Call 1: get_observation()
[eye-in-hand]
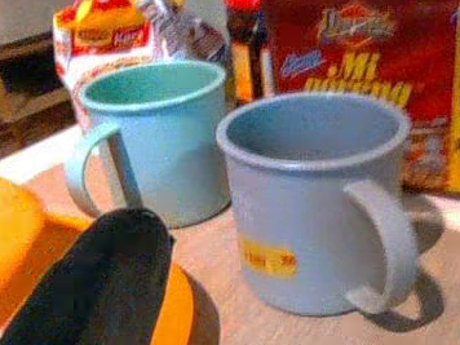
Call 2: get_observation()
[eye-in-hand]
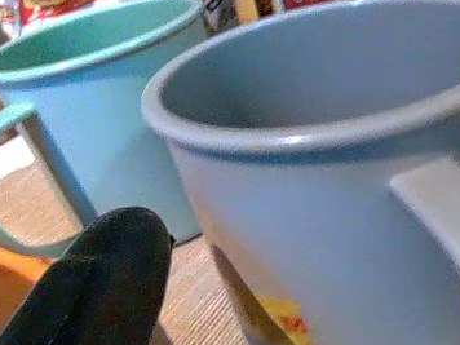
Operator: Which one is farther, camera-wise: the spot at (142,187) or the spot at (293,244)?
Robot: the spot at (142,187)
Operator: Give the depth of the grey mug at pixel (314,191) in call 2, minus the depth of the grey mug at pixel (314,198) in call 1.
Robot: -12.0 cm
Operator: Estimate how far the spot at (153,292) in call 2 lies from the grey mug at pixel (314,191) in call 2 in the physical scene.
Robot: about 3.2 cm
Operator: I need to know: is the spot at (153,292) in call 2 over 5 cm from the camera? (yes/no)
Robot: yes
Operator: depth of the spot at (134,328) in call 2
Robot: about 8.2 cm
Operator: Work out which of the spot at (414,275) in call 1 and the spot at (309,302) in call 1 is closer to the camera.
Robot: the spot at (414,275) in call 1
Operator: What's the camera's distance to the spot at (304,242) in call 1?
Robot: about 21.5 cm
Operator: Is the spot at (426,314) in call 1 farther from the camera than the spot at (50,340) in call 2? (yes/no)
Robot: yes
